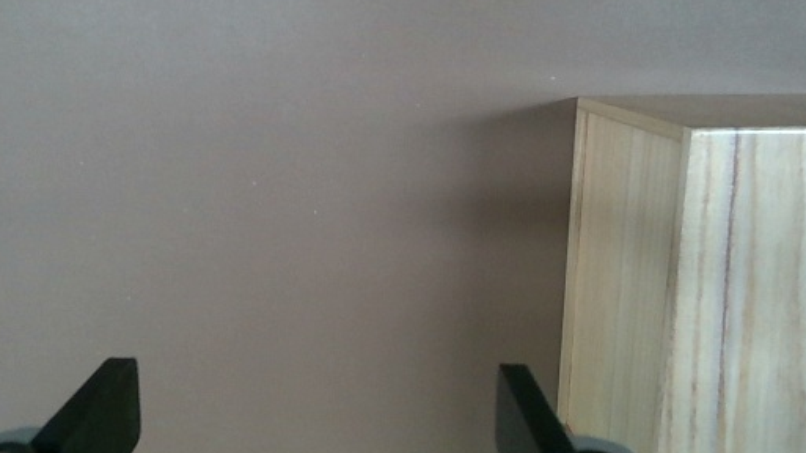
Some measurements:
Query: fingertips to the wooden box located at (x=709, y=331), forward component along the gripper's pointing direction only? A rough figure will do.
Result: The wooden box is 9 inches ahead.
Query: The wooden box sits on which side of the fingers, left or right?
Result: Right.
